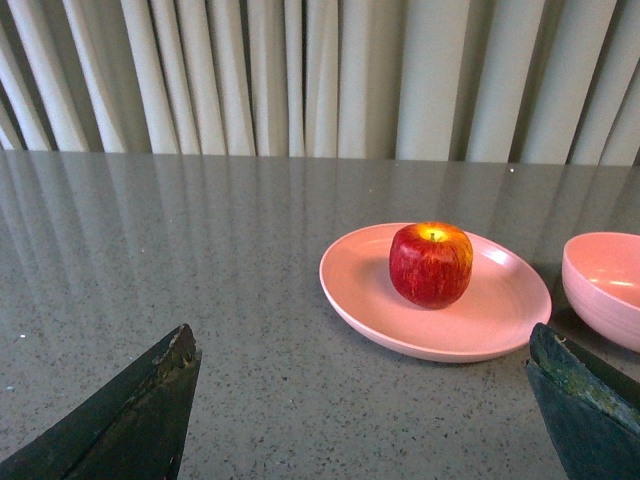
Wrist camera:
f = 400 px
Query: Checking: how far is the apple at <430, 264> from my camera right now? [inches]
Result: 12.2 in.
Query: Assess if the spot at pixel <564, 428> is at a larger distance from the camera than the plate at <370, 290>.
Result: No.
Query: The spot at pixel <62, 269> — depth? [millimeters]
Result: 402 mm.
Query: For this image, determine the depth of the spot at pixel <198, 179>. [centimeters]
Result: 63.0 cm.
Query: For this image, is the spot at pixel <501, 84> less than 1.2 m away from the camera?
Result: Yes.
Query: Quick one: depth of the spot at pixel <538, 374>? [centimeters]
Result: 9.3 cm.
